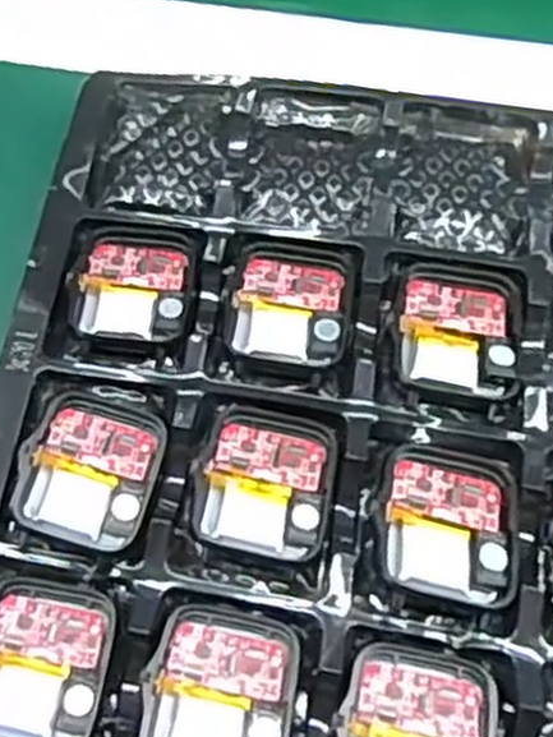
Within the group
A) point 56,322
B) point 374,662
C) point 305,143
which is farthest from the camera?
point 305,143

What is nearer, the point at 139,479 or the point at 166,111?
the point at 139,479

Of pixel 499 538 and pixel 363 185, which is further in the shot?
pixel 363 185

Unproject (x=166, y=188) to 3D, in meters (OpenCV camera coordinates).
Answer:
(-0.037, -0.060, 0.311)

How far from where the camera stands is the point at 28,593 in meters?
0.26

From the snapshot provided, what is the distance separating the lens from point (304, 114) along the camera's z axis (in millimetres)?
328

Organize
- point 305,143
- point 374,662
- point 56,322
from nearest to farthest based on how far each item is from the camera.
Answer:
point 374,662 < point 56,322 < point 305,143

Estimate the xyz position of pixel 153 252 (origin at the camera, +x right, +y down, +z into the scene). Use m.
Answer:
(-0.040, -0.038, 0.300)

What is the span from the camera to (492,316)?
0.958ft

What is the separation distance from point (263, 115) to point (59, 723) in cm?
20.4

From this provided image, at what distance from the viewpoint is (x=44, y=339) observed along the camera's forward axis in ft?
0.93

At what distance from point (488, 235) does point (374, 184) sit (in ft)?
0.13

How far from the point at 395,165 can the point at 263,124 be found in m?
0.05

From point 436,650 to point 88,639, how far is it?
91 millimetres

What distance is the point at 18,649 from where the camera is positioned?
250 mm

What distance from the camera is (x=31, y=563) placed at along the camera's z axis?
10.19 inches

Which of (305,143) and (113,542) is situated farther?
(305,143)

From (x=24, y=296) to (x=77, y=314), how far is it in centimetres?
1.8

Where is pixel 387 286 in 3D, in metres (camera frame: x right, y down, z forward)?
(0.034, -0.026, 0.296)

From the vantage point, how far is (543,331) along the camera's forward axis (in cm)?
29.4

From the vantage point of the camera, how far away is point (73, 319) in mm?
286

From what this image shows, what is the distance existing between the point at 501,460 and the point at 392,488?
1.36 inches

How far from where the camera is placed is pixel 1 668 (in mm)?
247
